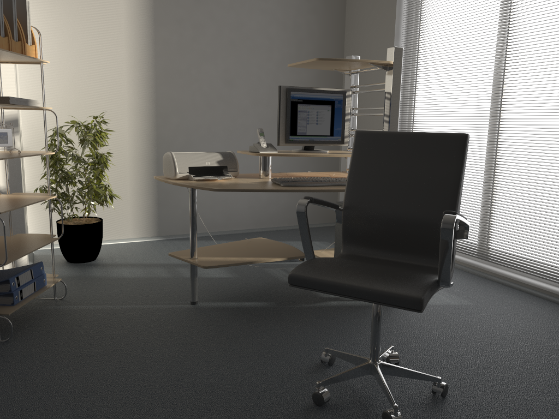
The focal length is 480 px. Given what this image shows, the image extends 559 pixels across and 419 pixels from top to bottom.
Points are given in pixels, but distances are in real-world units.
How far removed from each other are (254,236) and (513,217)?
2290 mm

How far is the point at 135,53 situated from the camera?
4.12 meters

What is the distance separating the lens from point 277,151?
3.09m

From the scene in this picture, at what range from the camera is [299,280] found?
1.74m

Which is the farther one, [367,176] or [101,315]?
[101,315]

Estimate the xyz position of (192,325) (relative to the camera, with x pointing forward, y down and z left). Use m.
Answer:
(2.58, 0.62, 0.46)

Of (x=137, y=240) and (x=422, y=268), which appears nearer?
(x=422, y=268)

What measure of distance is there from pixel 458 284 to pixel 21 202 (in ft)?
9.13

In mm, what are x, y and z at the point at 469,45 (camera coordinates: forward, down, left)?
(3793, -1285, -1490)

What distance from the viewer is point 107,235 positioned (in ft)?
14.0

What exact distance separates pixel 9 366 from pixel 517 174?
3.22 meters

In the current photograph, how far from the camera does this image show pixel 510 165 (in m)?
3.38

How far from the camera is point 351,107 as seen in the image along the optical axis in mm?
3246

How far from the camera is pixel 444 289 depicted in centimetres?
325

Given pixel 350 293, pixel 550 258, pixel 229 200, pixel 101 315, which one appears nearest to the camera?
pixel 350 293

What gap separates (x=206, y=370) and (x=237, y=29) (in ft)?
11.0

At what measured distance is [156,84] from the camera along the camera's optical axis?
4243 millimetres

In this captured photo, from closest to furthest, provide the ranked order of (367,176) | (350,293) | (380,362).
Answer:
(350,293) < (380,362) < (367,176)

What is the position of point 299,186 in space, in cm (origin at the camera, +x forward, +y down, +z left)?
(264, -13, -11)

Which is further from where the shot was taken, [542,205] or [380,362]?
[542,205]

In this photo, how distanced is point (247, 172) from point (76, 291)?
2139 mm

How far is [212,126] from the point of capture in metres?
4.52

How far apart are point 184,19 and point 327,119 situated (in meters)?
1.91
